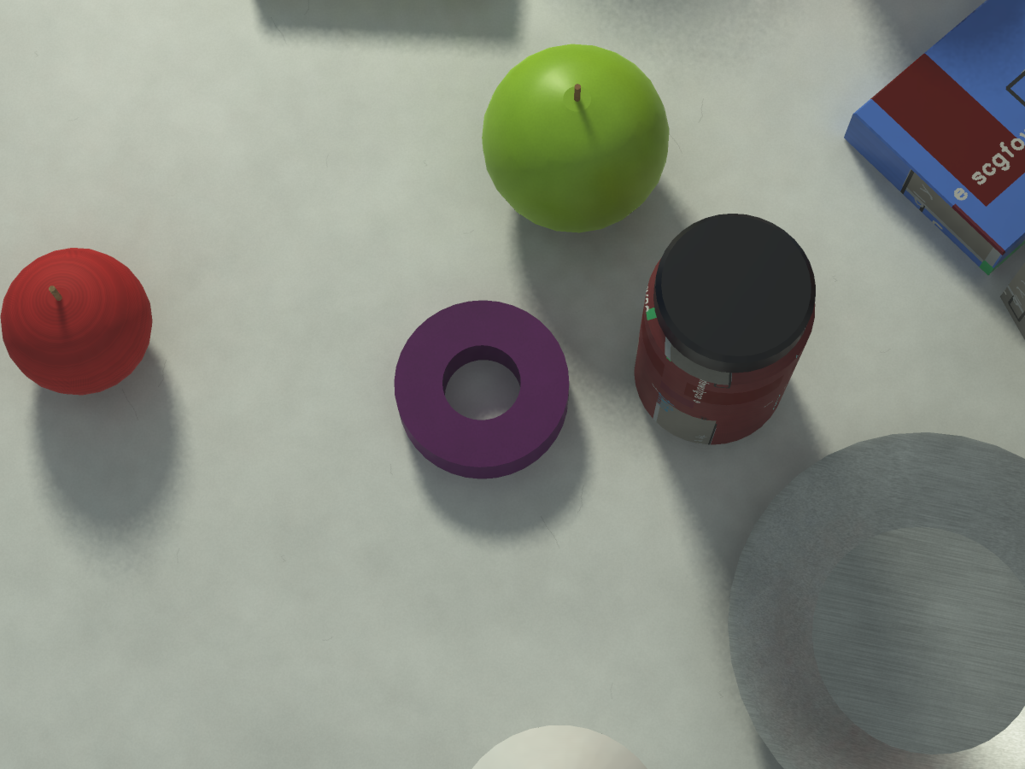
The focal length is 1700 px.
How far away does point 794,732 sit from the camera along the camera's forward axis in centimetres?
65.2

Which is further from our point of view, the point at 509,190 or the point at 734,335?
the point at 509,190

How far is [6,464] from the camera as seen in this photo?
705 mm

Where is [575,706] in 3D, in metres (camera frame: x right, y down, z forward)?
(0.025, 0.127, 0.671)

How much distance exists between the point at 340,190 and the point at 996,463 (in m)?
0.30

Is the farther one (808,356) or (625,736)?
(808,356)

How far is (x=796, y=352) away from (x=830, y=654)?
13.0 centimetres

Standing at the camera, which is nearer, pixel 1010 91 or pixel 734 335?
pixel 734 335

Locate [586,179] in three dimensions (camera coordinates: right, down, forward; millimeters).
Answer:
(29, -81, 675)

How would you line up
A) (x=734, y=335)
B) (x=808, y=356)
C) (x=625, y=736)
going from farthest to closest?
(x=808, y=356) > (x=625, y=736) > (x=734, y=335)

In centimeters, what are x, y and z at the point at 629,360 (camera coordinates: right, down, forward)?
(4.9, -1.0, 71.5)

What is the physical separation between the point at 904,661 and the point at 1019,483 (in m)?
0.09

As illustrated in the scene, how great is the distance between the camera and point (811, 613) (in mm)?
677

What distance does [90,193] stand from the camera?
2.433ft

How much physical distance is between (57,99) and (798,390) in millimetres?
350

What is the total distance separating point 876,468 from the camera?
0.68 meters

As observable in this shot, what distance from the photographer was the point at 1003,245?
0.70 metres

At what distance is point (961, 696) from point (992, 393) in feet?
0.42

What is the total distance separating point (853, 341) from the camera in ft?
2.35

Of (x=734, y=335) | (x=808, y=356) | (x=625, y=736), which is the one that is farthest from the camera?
(x=808, y=356)

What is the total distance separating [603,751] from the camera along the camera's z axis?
51.7 centimetres

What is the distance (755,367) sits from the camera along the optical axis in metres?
0.61

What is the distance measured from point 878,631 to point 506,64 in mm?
294
